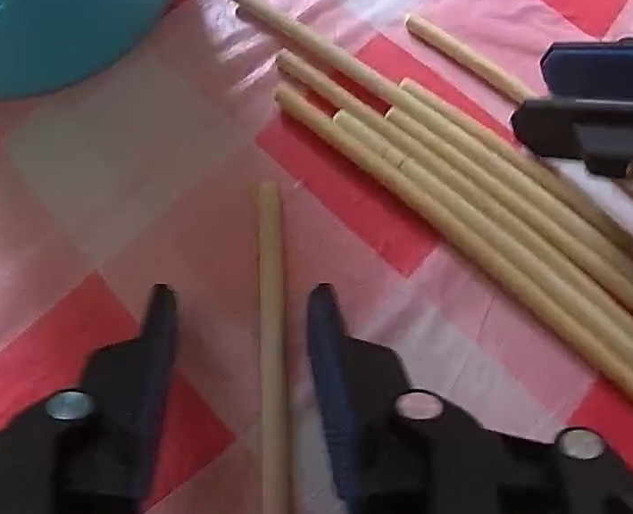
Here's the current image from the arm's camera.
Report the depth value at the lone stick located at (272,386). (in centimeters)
13.5 cm
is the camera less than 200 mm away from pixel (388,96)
yes
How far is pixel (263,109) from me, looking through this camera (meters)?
0.159 m
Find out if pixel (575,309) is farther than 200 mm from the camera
no
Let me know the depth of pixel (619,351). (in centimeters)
13.4 cm
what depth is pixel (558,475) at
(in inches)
2.9 in
